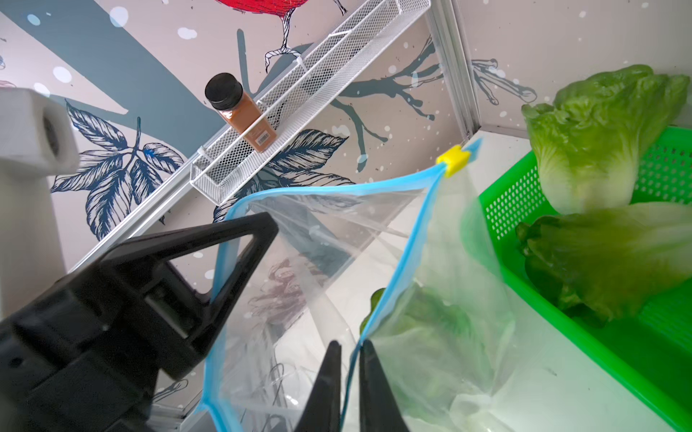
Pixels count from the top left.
Along the viewing direction, how far away is the point at <265, 63>?
A. 41.6 centimetres B. 27.9 centimetres
Answer: A. 41.6 centimetres
At what distance from the camera does the point at <157, 18> appear?
A. 57.5 centimetres B. 33.9 centimetres
Answer: B. 33.9 centimetres
Find the real distance, not the image one, between the point at <537, 273> and the point at <132, 128>.
A. 91.7 centimetres B. 201.8 centimetres C. 61.9 centimetres D. 136.0 centimetres
Answer: C. 61.9 centimetres
How far into the scene is the point at <125, 259>, counting from the camera?
A. 10.9 centimetres B. 20.2 centimetres
Answer: A. 10.9 centimetres
quick check: the point at <181, 281> or the point at <132, 128> closer to cam?
A. the point at <132, 128> B. the point at <181, 281>
Answer: B. the point at <181, 281>
